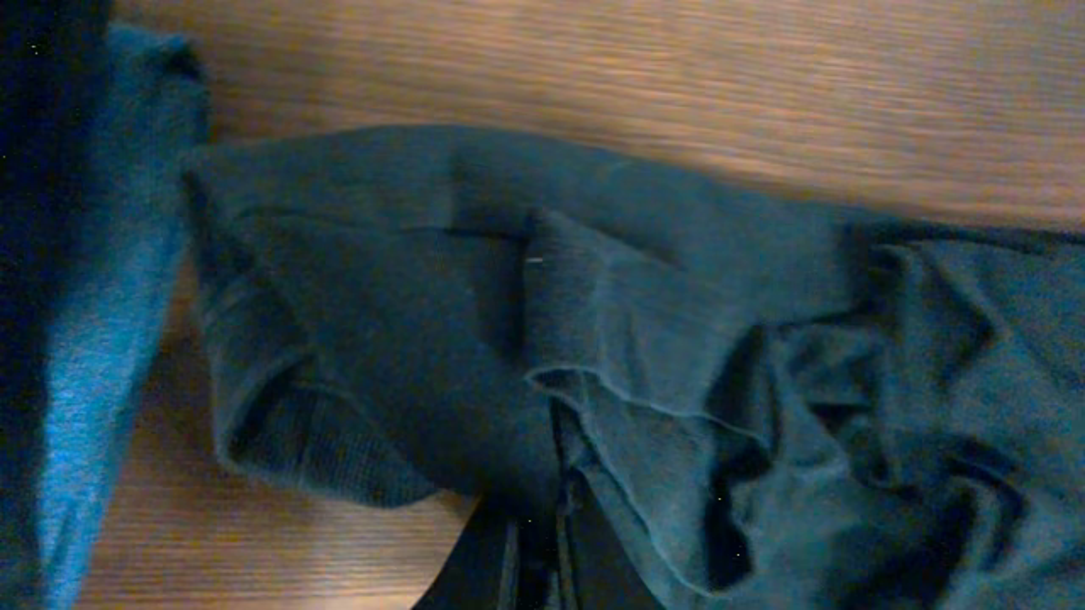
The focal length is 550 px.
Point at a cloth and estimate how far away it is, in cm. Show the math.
Pixel: (114, 270)
Edge pixels: (52, 310), (158, 332)
Size in the image = sqrt((158 - 52)**2 + (332 - 310)**2) = 108 px
Physical size ~ 3.0 cm
Depth = focal length * physical size / size in the image = 550 * 3.0 / 108 = 15.3 cm
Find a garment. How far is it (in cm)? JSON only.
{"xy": [533, 322], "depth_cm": 16.6}
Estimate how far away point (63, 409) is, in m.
0.153
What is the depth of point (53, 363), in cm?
14.9
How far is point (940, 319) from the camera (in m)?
0.210
